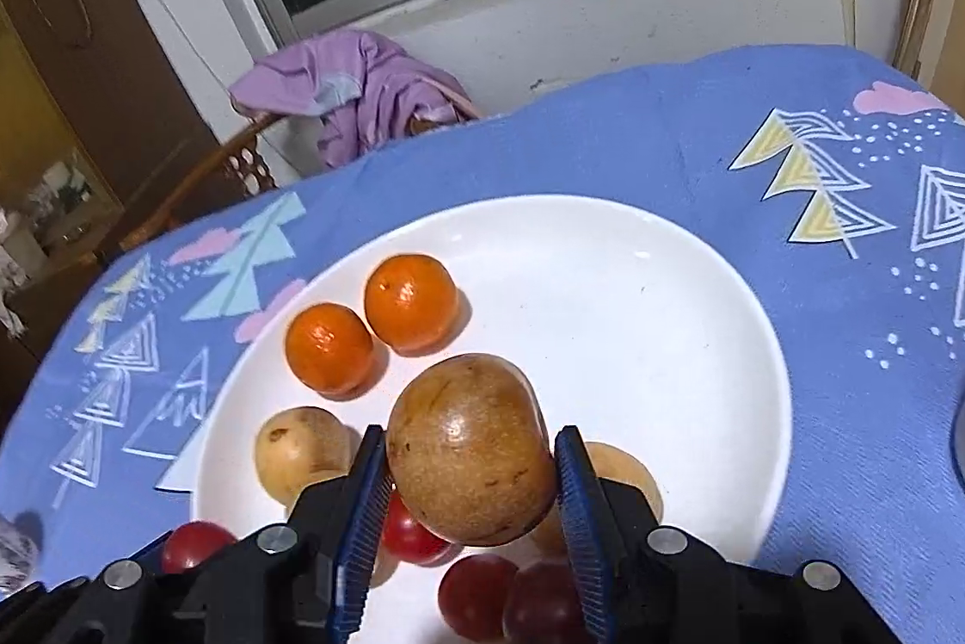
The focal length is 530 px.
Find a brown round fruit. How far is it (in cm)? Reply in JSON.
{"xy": [471, 449], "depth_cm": 10.2}
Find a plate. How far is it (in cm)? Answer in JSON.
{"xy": [642, 322], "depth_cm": 23.3}
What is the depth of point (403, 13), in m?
1.112
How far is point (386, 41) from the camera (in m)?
0.896
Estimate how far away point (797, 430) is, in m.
0.180
